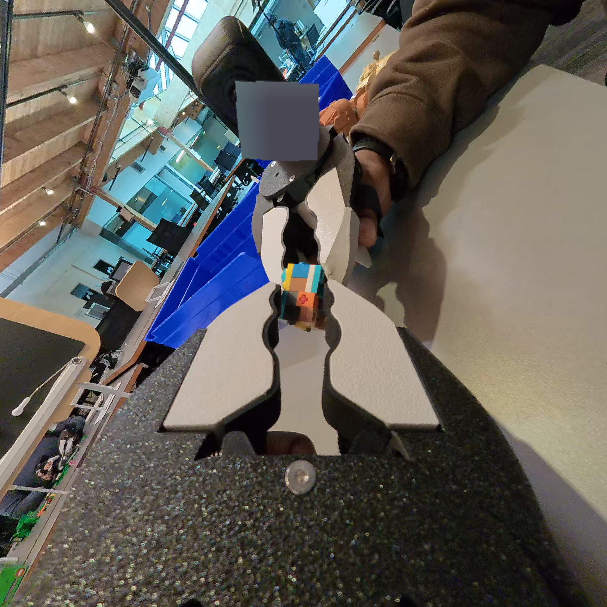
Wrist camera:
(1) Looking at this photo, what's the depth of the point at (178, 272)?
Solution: approximately 203.9 cm
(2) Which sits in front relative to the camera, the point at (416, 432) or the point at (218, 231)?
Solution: the point at (416, 432)
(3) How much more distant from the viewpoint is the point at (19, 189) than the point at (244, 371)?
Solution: approximately 445.6 cm
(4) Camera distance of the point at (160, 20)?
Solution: approximately 425.2 cm
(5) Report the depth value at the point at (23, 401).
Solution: approximately 36.7 cm
